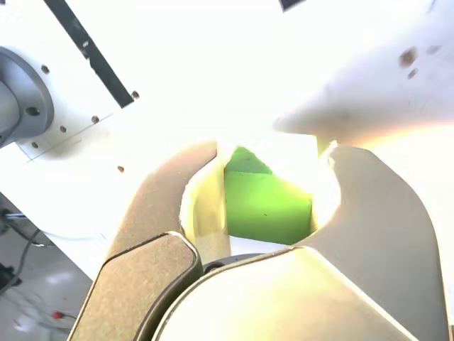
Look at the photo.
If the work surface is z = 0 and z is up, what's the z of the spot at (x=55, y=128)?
The spot at (x=55, y=128) is 0 millimetres above the work surface.
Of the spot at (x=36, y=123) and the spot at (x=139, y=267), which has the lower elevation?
Of the spot at (x=36, y=123) and the spot at (x=139, y=267), the spot at (x=36, y=123) is lower.
